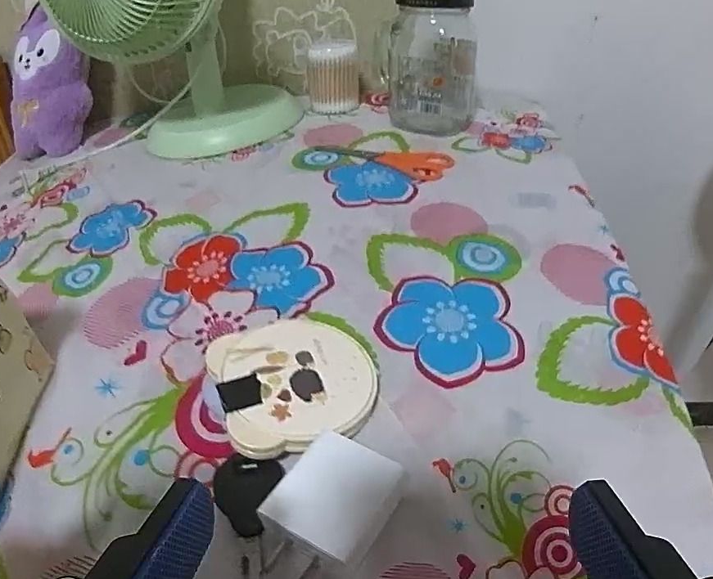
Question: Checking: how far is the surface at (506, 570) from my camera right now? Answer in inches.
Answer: 6.6 inches.

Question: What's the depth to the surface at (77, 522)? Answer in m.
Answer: 0.188 metres.

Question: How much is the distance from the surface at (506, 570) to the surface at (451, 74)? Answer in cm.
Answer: 40.9 centimetres.

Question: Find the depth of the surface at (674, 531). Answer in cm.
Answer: 16.7 centimetres.

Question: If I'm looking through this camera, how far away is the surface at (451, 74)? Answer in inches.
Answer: 17.1 inches.

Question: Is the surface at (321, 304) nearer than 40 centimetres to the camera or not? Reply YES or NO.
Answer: YES.

